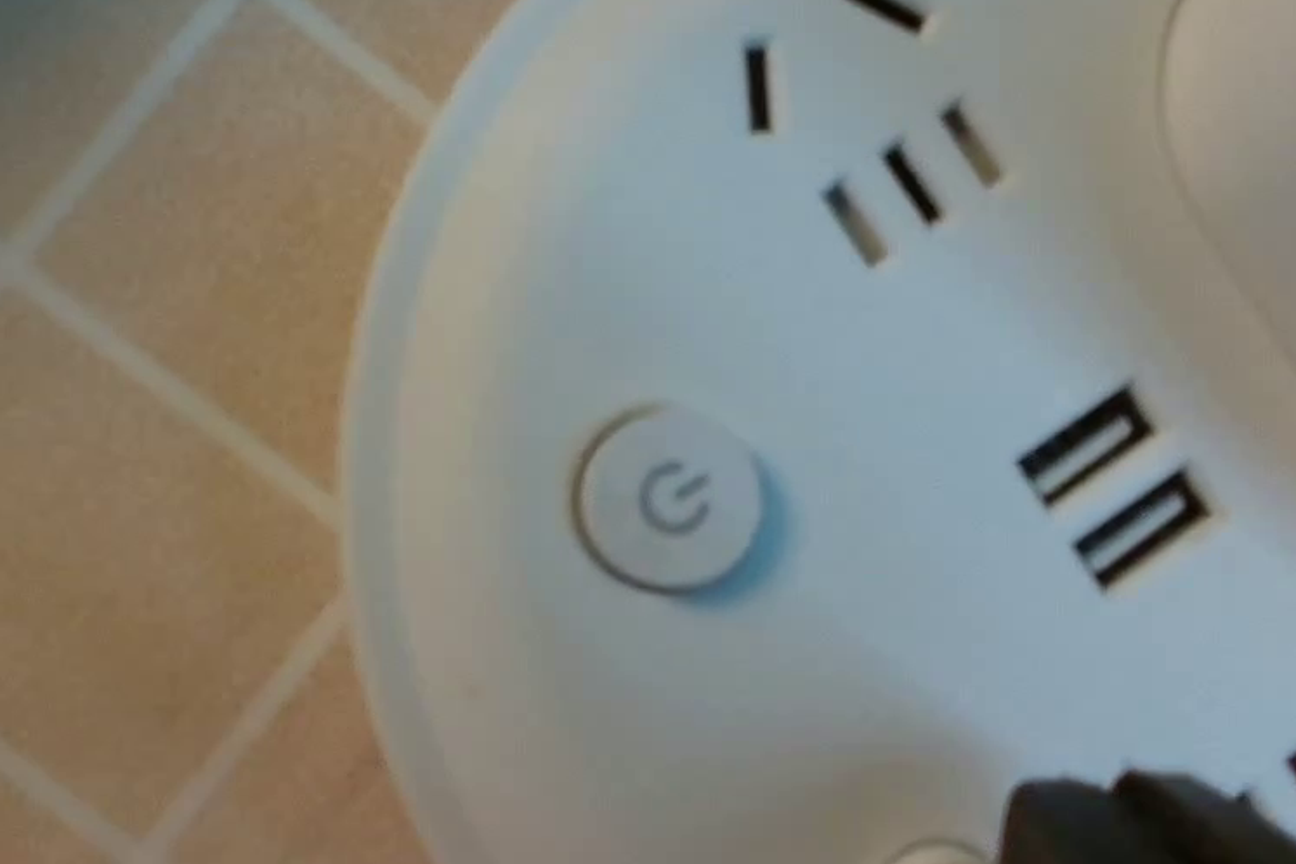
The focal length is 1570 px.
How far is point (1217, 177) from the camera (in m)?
0.130
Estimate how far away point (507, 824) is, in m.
0.129
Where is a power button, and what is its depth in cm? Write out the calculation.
Pixel: (670, 498)
Opposite edges: (584, 464), (753, 540)
Size in the image = √((753 - 584)² + (540 - 464)²) = 185 px
True size ≈ 1.5 cm
Depth = focal length × true size / size in the image = 1570 × 1.5 / 185 = 12.7 cm
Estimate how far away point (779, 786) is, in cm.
12.9
